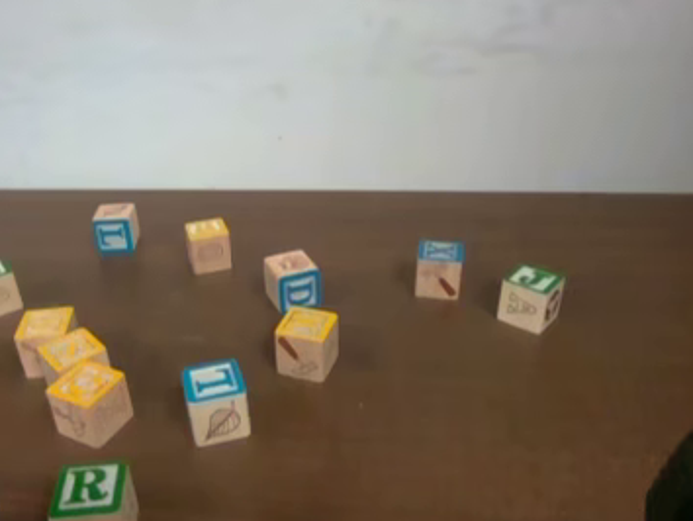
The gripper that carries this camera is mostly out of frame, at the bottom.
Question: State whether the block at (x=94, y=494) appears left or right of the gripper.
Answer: left

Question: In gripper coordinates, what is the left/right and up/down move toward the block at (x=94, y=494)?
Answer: 8.5 centimetres to the left and 13.3 centimetres down

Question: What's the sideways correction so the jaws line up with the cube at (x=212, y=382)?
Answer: 4.1 centimetres to the left

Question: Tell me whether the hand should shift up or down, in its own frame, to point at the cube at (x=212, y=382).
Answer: down

